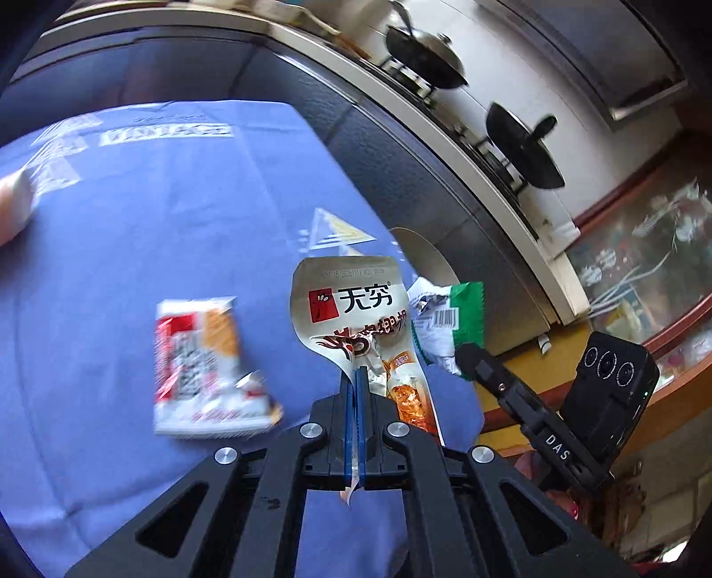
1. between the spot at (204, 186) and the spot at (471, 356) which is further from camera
the spot at (204, 186)
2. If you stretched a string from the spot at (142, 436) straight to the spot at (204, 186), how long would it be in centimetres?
22.0cm
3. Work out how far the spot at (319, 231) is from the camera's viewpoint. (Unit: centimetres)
27.8cm
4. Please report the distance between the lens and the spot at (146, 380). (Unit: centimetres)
13.0cm
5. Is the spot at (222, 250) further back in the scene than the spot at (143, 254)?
yes
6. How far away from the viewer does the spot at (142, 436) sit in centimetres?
11.3cm
